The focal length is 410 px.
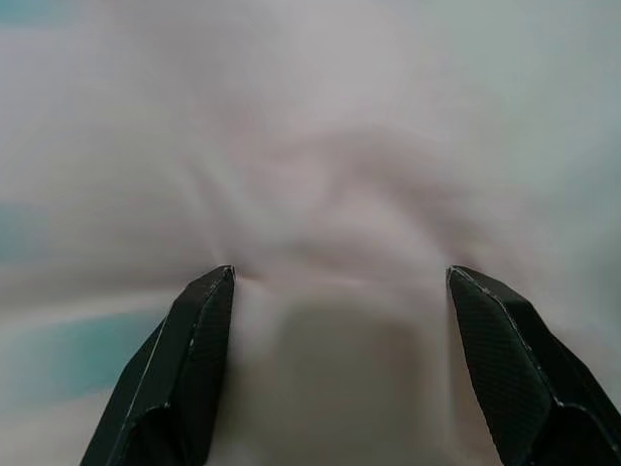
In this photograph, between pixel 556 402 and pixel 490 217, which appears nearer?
pixel 556 402

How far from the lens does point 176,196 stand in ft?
0.326

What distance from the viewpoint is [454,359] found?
0.344ft

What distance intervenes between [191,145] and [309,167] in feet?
0.097

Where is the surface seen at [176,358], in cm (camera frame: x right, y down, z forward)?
(-2.3, 2.2, 7.2)

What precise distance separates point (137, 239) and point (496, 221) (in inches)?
3.55

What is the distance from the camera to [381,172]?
10.5 cm

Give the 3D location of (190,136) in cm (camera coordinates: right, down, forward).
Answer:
(-2.9, -2.3, 9.9)

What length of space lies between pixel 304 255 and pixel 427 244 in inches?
1.27

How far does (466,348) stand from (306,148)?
6.1cm

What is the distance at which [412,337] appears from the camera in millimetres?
105

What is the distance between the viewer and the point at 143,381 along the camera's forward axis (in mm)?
69

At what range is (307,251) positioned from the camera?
10.4 cm

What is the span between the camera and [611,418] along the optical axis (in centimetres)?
6.4

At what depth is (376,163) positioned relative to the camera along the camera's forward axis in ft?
0.342

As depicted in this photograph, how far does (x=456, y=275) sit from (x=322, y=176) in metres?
0.044

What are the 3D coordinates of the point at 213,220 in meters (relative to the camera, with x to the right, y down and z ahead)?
(-0.024, -0.003, 0.102)

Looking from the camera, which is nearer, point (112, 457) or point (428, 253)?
point (112, 457)

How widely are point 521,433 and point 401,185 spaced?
0.059 meters

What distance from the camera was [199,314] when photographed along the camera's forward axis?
0.265 feet

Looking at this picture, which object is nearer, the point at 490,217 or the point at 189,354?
the point at 189,354
